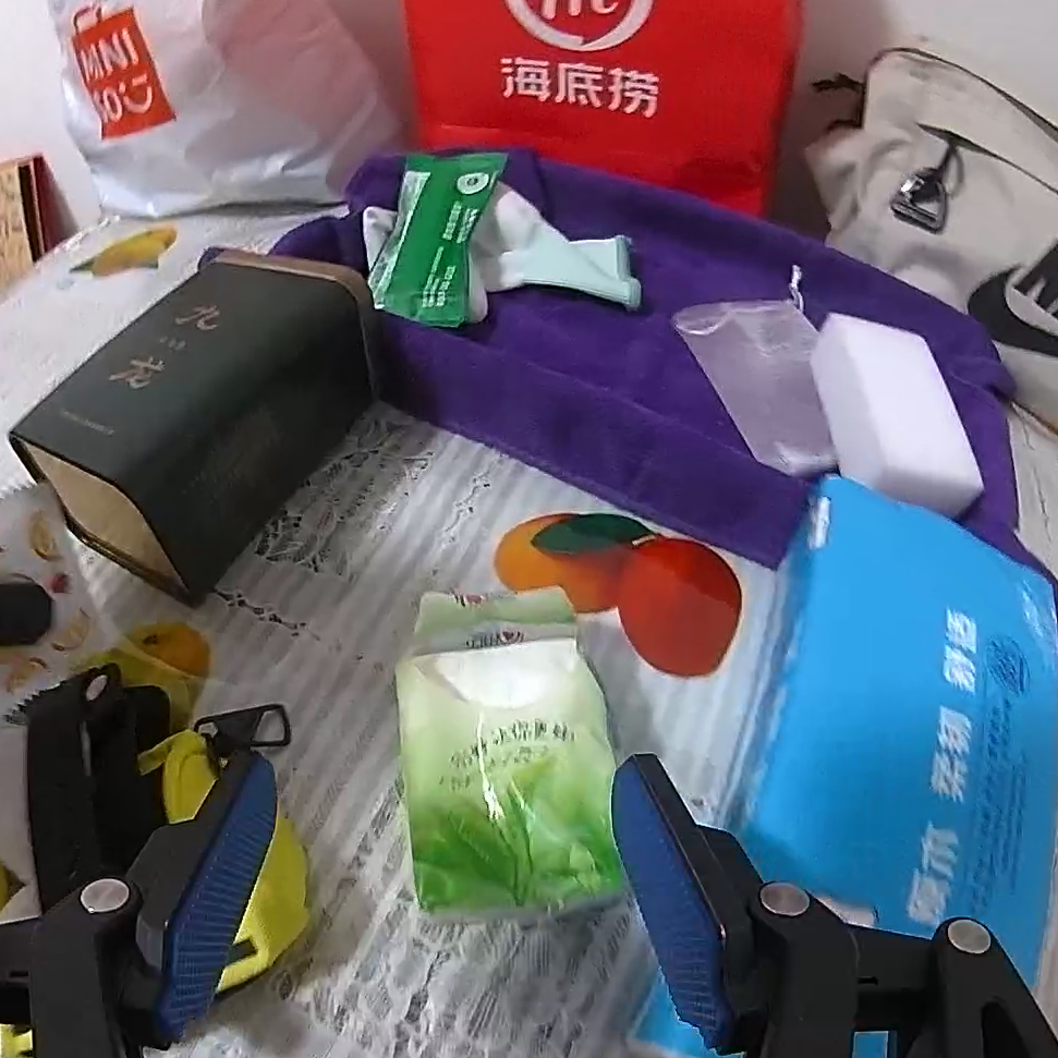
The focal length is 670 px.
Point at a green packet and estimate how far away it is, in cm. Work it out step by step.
Pixel: (506, 749)
Edge pixels: (402, 760), (610, 743)
Span in the image = sqrt((610 - 402)^2 + (760 - 743)^2) = 209 px
Physical span ≈ 5.2 cm
Depth = focal length * physical span / span in the image = 670 * 5.2 / 209 = 16.7 cm
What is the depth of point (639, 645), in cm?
20.5
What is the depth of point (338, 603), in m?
0.219
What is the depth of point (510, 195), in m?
0.298
